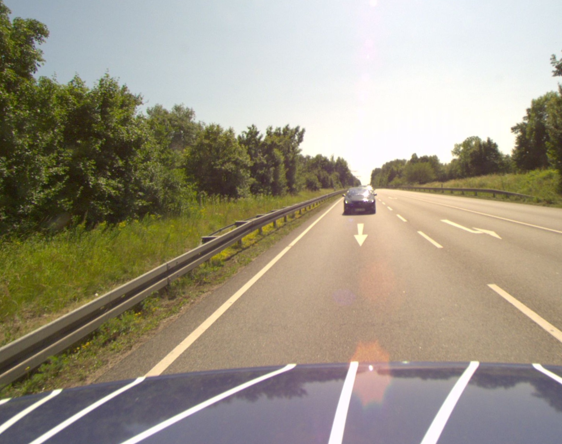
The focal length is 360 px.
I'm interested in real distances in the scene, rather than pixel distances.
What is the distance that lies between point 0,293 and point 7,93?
5.05 meters

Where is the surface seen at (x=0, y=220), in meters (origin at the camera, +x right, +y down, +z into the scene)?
(-5.11, -0.12, 8.05)

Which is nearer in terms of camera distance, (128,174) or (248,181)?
(128,174)

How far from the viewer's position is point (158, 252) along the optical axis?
10.4m

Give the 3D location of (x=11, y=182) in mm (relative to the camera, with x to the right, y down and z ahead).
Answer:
(-5327, -899, 8617)

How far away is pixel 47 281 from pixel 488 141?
75.7 metres

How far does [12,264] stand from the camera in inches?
310

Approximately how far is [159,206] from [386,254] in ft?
27.4

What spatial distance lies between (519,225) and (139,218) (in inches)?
508

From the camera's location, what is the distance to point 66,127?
10742mm

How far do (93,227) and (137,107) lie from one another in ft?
15.7

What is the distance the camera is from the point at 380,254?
810cm

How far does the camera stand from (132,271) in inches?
353

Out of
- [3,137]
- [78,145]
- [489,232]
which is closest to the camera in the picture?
[3,137]

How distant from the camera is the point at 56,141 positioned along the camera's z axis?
9.85 metres

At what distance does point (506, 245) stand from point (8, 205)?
11.1 m

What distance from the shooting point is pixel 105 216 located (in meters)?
10.4

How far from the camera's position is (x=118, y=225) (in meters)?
11.3

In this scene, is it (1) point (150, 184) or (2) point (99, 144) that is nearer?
(2) point (99, 144)

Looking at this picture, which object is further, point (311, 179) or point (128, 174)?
point (311, 179)

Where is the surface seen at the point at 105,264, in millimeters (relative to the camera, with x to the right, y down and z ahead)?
(-3524, 823, 8636)

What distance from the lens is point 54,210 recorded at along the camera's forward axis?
30.3 feet

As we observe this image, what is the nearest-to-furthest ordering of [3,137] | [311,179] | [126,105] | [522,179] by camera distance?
[3,137] < [126,105] < [522,179] < [311,179]
